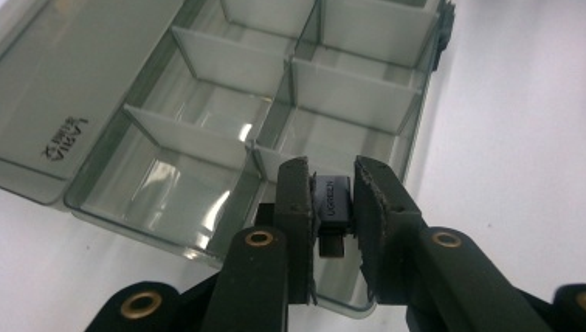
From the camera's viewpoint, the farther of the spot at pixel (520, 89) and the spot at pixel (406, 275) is the spot at pixel (520, 89).
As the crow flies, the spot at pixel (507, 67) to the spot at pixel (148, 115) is 21.0 centimetres.
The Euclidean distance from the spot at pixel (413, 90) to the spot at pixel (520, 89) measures 9.7 centimetres.
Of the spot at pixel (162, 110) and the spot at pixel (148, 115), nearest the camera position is the spot at pixel (148, 115).
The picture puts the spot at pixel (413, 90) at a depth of 15.1 centimetres.
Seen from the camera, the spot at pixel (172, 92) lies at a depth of 20.3 centimetres.
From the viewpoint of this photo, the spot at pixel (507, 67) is 20.5 centimetres away.
